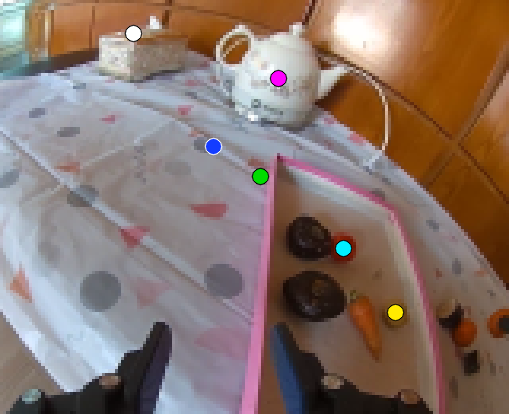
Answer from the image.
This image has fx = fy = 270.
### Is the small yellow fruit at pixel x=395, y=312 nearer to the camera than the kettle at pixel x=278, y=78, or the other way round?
The small yellow fruit

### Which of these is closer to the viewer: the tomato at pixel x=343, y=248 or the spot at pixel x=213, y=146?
The tomato at pixel x=343, y=248

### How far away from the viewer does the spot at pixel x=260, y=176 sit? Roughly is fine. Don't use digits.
Thirty-three centimetres

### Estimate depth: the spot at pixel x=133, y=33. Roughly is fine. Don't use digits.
Forty-three centimetres

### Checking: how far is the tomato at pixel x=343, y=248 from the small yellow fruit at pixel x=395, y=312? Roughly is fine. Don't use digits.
Eight centimetres

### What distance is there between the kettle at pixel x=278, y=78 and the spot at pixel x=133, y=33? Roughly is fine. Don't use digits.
Thirty-one centimetres

